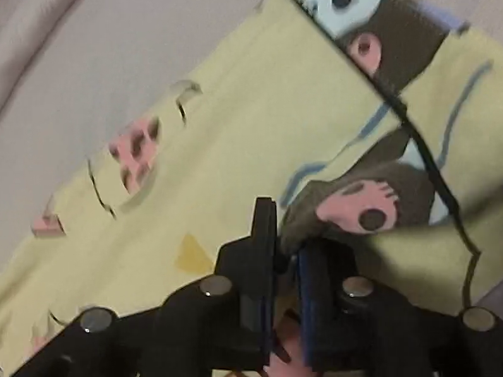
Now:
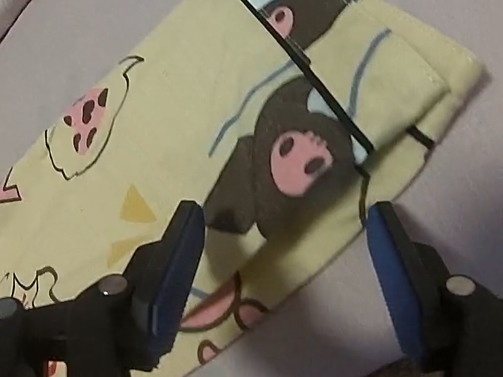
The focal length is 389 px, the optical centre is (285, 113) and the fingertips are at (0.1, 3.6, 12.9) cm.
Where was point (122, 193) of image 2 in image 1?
[177, 240]
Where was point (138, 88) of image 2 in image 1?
[194, 122]
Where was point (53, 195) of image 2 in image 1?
[99, 232]
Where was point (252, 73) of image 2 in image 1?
[331, 113]
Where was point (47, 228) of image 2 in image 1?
[92, 266]
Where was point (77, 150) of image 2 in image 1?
[125, 186]
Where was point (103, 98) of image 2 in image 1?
[154, 130]
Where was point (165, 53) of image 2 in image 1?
[225, 83]
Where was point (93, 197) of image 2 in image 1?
[144, 241]
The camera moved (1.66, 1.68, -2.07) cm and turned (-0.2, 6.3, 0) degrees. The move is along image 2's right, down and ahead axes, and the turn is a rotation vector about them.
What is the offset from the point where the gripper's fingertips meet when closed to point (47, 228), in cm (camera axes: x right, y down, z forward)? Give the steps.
Match in image 1: (92, 266)
Lens distortion: too large to triangulate
Estimated depth ~ 17.2 cm
Right of the camera ~ -12.7 cm
Down from the camera ~ 6.1 cm
From the fingertips = (right, down, depth) - fingertips = (-12.7, 6.1, 17.2) - (0.1, 3.6, 12.9) = (-12.8, 2.5, 4.3) cm
Between the fingers? no
